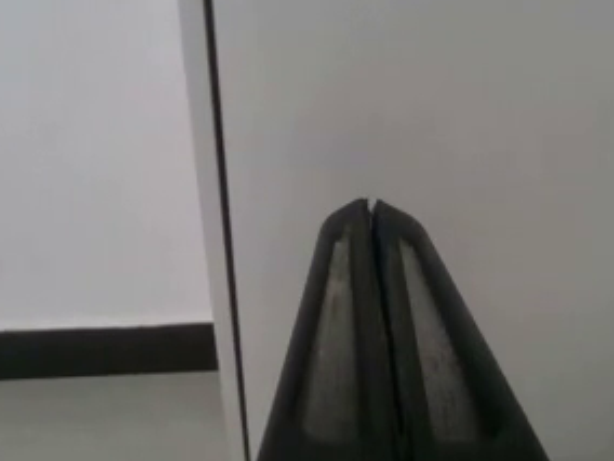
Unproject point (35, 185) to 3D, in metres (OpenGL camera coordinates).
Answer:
(-0.214, 0.035, -0.557)

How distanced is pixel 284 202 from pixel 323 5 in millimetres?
75

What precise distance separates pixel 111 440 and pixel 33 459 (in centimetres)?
6.8

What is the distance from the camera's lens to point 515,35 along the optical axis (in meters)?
0.236

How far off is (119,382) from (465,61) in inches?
21.13

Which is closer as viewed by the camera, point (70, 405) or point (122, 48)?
point (122, 48)

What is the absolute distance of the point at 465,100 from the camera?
0.249 m

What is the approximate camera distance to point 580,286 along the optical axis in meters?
0.319

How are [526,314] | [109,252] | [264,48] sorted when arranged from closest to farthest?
1. [264,48]
2. [526,314]
3. [109,252]

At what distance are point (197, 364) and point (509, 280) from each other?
433 millimetres

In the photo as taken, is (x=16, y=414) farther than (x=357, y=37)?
Yes

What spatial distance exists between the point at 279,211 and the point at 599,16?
0.422 ft

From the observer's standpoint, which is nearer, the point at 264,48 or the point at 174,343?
the point at 264,48

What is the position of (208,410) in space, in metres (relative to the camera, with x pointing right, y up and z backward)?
(-0.093, -0.168, -0.654)

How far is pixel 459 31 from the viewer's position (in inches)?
9.12

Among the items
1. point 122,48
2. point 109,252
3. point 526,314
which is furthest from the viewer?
point 109,252

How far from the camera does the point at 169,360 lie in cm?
67.5

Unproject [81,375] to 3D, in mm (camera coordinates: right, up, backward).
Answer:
(-218, -140, -677)

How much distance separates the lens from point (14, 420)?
64.4 centimetres

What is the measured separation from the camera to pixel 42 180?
1.821ft

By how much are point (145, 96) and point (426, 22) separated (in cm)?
32.9

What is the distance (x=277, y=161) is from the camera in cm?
25.3

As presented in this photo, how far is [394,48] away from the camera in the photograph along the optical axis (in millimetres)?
232
